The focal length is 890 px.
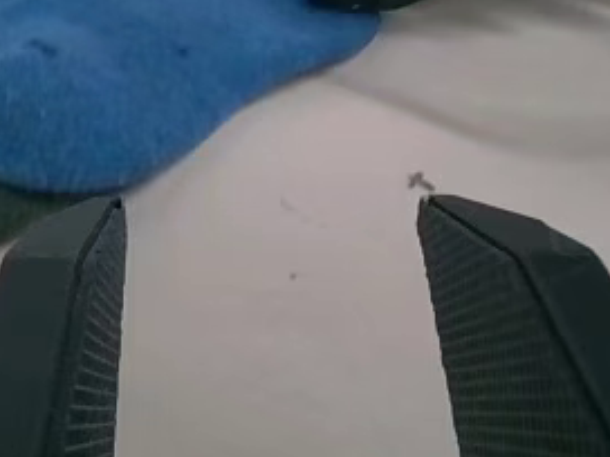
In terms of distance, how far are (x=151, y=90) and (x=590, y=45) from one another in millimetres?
148

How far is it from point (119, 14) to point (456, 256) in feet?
0.636

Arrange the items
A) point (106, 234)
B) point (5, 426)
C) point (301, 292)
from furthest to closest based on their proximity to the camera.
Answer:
point (301, 292) > point (106, 234) > point (5, 426)

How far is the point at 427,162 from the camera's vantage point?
0.250 meters

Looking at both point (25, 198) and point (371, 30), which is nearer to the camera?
point (25, 198)

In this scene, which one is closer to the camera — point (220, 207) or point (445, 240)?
point (445, 240)

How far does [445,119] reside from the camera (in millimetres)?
264

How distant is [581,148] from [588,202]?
0.93 inches

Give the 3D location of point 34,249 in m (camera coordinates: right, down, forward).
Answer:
(-0.025, 0.002, 0.079)

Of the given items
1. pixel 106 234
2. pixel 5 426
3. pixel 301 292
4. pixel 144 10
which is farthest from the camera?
pixel 144 10

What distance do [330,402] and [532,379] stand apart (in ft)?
0.377

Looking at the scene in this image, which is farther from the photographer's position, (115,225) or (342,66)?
(342,66)

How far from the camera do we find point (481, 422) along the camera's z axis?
9.2 cm

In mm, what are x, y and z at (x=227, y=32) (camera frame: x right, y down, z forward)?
(-24, -60, 269)

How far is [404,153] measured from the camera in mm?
252

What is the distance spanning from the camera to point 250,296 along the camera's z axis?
209 mm

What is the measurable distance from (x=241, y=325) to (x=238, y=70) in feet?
0.305

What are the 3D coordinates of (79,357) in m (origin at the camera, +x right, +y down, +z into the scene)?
(-0.018, 0.010, 0.069)

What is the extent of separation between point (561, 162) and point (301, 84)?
79 millimetres

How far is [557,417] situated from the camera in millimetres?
73

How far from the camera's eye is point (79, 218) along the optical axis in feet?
0.289

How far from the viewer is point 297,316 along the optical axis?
205 mm

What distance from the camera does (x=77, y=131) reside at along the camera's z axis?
0.218 m
